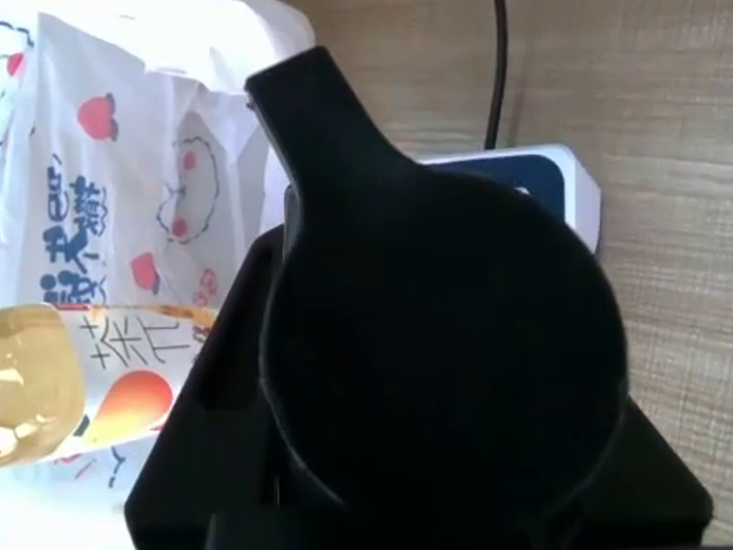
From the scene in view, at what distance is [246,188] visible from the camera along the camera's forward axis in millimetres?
348

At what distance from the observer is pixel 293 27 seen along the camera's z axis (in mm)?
296

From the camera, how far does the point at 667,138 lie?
0.25m

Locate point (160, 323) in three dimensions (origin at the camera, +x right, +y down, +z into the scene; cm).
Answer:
(-10.7, 2.5, 27.2)

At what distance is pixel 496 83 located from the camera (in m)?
0.28

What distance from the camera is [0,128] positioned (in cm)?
29.2

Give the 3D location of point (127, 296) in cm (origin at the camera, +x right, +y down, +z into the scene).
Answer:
(-16.8, 1.5, 36.7)

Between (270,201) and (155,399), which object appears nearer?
(155,399)

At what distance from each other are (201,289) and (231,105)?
0.12 m

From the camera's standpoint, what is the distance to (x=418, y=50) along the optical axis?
1.028 ft

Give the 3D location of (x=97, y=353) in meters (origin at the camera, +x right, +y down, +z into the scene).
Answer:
(-0.118, 0.034, 0.228)

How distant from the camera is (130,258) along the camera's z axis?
0.37 m

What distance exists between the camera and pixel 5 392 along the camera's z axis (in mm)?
200

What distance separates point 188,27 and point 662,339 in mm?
282

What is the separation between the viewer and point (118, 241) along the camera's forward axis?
36.3cm

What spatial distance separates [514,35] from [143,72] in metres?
0.22

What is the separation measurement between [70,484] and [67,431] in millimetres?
134

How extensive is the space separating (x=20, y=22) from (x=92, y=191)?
10.6 cm

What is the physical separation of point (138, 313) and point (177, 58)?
5.93 inches

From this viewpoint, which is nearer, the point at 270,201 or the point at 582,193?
the point at 582,193
